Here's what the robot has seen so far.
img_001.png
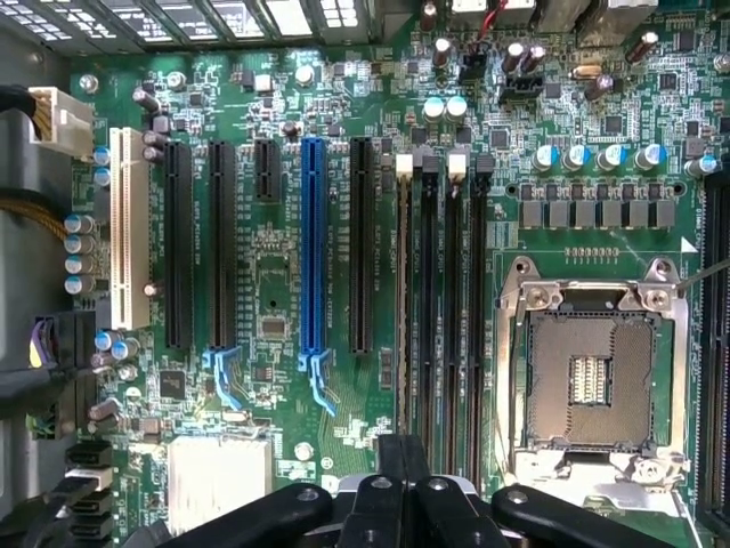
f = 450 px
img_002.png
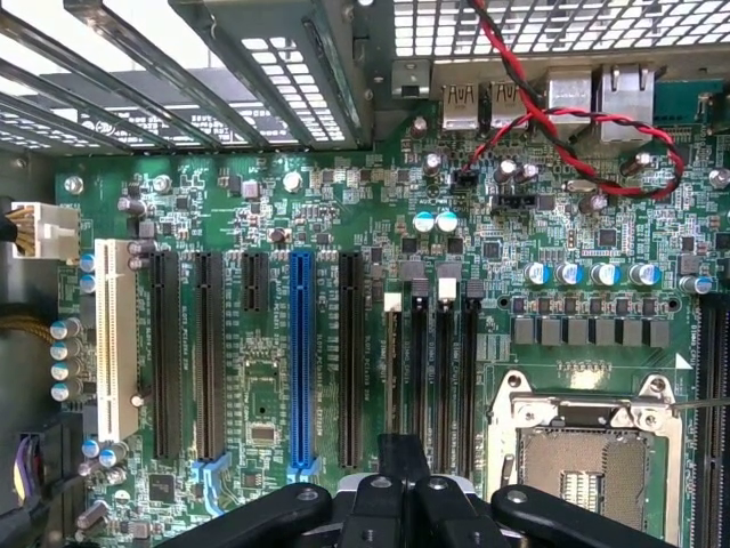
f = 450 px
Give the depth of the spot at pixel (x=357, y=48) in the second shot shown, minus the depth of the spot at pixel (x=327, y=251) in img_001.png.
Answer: -6.6 cm
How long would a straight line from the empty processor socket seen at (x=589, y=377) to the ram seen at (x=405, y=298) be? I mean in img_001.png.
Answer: 8.4 cm
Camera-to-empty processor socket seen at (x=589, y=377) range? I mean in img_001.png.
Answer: 18.7 cm
